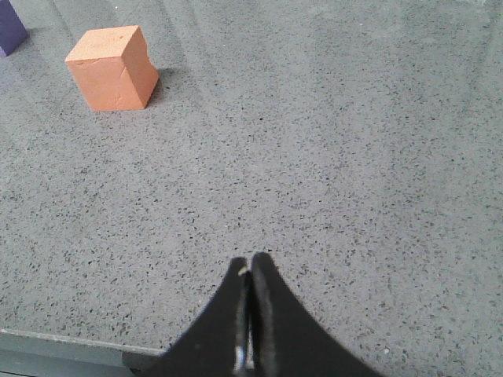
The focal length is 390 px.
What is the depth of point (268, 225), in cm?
28.3
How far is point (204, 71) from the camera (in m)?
0.442
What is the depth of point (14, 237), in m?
0.313
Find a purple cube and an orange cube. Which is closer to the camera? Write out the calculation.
Purple cube: pixel (12, 31), depth ≈ 55.4 cm
Orange cube: pixel (115, 76), depth ≈ 38.3 cm
Depths: 38.3 < 55.4
Closer to the camera: orange cube
